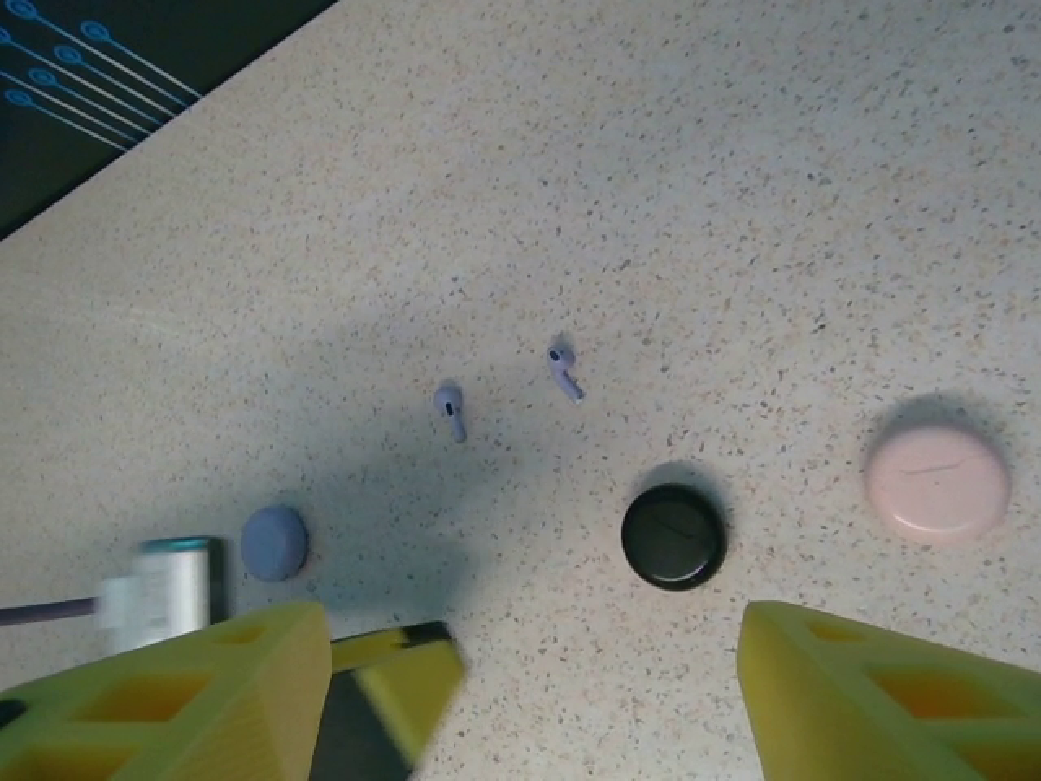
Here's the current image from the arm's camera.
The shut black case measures 47 millimetres across.
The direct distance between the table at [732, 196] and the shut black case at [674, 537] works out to 170 millimetres.
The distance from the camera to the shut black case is 289 millimetres.
